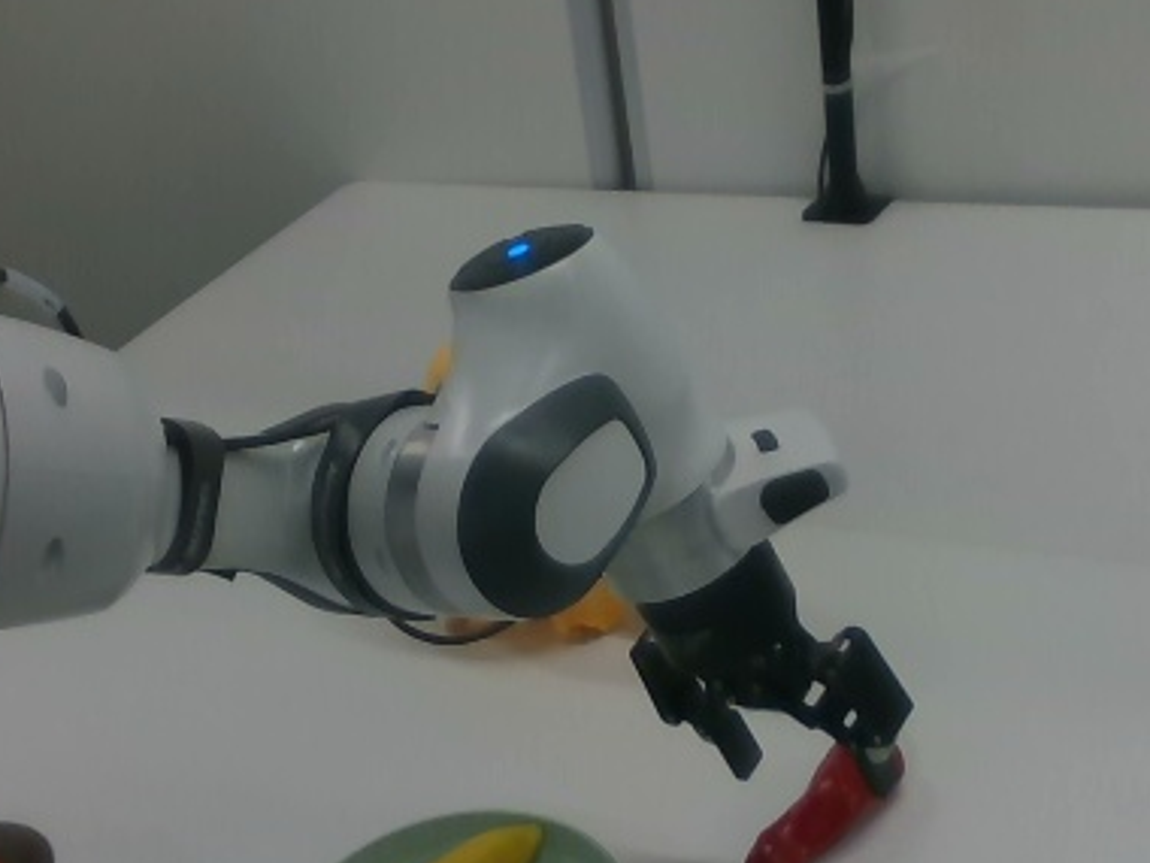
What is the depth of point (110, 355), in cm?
63.8
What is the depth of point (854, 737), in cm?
92.5
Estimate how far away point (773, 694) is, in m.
0.924
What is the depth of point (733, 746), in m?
1.009
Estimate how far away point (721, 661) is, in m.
0.901
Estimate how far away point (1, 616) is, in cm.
61.3
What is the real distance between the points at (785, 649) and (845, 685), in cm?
3.5
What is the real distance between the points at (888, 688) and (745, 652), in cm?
7.6
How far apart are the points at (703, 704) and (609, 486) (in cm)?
21.8
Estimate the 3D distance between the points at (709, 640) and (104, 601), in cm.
34.2
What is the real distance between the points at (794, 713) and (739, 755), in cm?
9.1
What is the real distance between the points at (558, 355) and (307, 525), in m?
0.138
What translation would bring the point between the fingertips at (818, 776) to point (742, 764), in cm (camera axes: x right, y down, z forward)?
-3.9, -0.4, 2.2
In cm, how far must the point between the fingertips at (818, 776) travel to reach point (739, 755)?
4.6
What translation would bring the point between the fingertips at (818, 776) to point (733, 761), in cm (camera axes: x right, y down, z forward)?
-4.4, -0.7, 1.6
